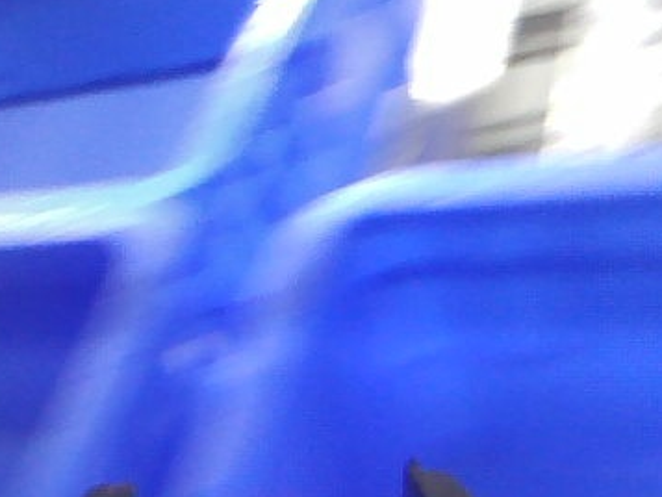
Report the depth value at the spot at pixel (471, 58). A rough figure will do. 61 centimetres
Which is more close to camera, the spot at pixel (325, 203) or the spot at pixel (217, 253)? The spot at pixel (325, 203)
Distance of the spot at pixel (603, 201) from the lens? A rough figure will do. 28 centimetres
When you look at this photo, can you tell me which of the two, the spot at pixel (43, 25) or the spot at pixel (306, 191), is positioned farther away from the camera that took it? The spot at pixel (43, 25)
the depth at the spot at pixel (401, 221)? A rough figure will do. 30 centimetres
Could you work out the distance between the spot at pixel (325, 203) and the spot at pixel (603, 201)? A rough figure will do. 9 centimetres
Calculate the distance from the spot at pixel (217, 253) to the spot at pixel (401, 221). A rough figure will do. 10 centimetres
